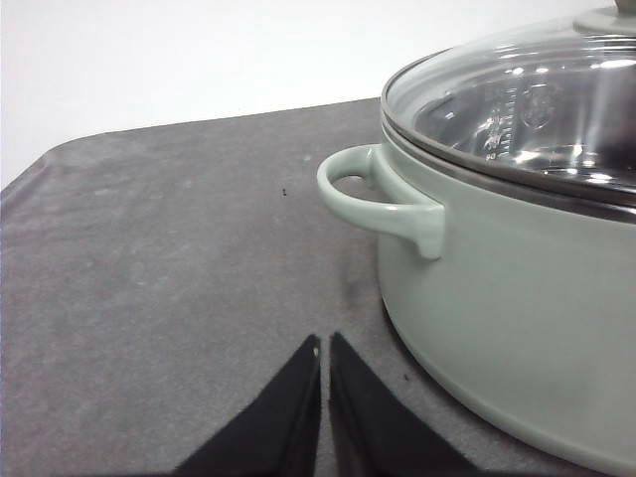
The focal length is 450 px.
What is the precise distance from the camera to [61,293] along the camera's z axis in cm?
36.6

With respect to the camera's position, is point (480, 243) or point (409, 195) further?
point (409, 195)

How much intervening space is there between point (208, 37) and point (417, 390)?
1.965ft

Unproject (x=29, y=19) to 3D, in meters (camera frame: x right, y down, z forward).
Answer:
(-0.422, -0.306, 0.629)

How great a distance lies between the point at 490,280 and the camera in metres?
0.168

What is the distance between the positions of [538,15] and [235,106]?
0.479 meters

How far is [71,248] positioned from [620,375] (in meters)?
0.438

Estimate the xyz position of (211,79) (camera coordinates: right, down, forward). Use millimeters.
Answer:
(-182, -241, 691)

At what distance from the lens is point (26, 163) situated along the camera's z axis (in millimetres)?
730

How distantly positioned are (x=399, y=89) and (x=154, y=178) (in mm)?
390

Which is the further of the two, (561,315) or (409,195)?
(409,195)

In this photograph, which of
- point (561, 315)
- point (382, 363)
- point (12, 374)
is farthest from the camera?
point (12, 374)

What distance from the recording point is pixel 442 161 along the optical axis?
0.550 feet

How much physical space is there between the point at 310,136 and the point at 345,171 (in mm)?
407

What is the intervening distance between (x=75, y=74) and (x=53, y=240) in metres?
0.354

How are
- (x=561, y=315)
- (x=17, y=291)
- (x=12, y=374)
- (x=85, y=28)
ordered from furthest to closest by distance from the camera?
1. (x=85, y=28)
2. (x=17, y=291)
3. (x=12, y=374)
4. (x=561, y=315)

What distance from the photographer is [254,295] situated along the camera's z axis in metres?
0.339

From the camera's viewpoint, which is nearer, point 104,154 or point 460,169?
point 460,169

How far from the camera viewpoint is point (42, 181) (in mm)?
579

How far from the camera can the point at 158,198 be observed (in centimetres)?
50.0

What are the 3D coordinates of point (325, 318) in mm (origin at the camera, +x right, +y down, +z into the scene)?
(-4, 56, 310)

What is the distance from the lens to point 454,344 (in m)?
0.201

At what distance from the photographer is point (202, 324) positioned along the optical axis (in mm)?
319
